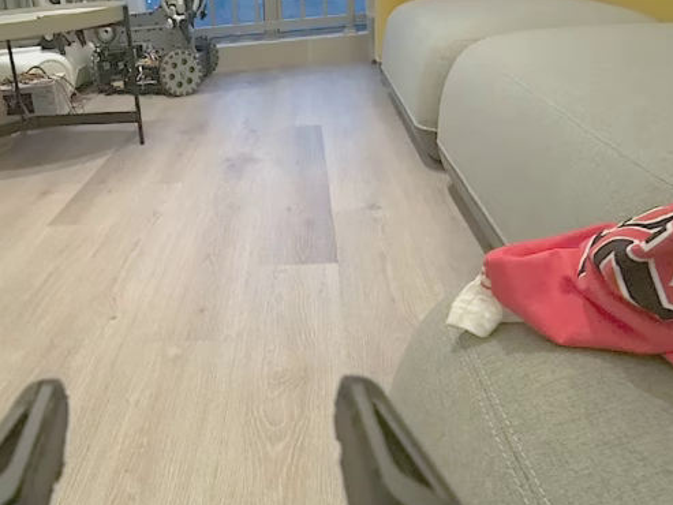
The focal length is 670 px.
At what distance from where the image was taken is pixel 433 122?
6.236ft

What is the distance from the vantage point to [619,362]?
41.4 cm

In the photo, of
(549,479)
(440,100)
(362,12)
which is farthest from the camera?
(362,12)

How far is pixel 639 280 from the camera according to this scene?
0.389m

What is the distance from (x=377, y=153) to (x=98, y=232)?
35.34 inches

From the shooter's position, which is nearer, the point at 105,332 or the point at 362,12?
the point at 105,332

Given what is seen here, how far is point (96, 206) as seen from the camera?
1.785 m

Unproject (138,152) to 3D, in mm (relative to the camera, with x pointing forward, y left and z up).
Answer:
(2289, 672, 342)

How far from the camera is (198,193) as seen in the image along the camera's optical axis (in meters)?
1.864

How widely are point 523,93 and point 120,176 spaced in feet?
4.109

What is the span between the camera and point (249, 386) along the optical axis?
1013mm

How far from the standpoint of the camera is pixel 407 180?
1869 millimetres

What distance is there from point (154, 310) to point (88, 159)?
3.952 feet

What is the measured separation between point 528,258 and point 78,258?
121.6 centimetres

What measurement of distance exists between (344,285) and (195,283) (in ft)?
0.958

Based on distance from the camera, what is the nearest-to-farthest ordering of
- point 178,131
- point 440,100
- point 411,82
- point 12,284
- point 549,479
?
point 549,479 < point 12,284 < point 440,100 < point 411,82 < point 178,131

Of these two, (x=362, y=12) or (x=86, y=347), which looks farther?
(x=362, y=12)

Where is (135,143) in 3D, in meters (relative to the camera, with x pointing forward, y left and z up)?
(2.399, 0.714, 0.388)

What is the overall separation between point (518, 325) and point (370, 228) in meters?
1.103

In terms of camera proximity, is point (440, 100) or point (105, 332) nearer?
point (105, 332)

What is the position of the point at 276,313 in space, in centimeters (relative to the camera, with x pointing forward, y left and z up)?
(122.9, 10.7, -11.2)

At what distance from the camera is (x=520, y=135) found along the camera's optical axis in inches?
46.27

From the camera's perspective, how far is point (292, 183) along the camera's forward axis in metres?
1.895
